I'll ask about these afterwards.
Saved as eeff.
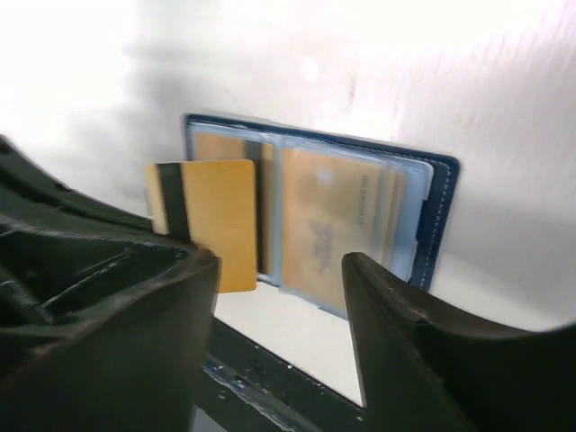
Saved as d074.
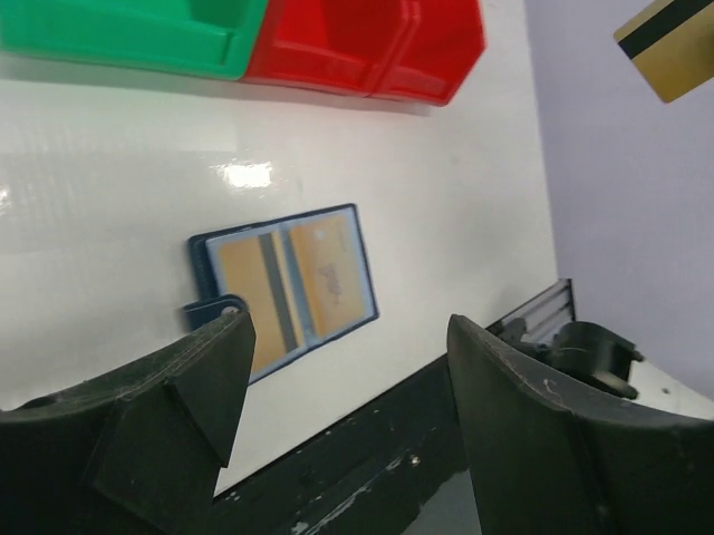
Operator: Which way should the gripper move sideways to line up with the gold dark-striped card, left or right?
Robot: Right
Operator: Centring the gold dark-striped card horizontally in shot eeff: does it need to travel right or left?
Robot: Right
